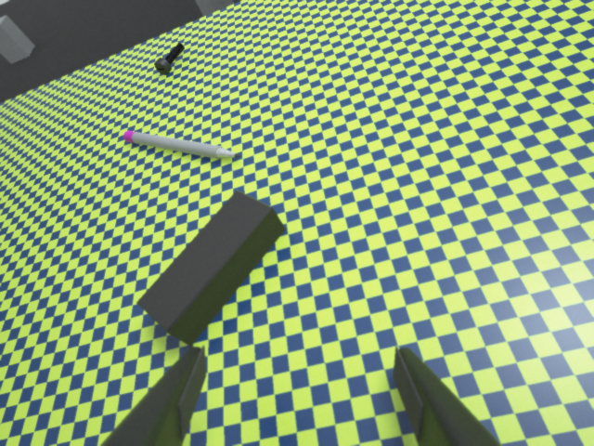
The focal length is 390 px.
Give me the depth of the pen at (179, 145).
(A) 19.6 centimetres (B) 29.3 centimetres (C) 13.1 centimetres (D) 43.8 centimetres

(B) 29.3 centimetres

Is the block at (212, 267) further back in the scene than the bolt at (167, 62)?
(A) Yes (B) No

(B) No

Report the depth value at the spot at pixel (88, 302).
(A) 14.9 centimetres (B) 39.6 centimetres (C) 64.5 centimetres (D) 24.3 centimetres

(D) 24.3 centimetres

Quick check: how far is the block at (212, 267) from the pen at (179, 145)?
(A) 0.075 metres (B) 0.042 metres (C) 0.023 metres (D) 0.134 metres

(D) 0.134 metres

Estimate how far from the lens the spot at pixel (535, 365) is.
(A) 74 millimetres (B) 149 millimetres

(B) 149 millimetres

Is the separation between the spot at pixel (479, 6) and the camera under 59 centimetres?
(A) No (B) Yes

(B) Yes

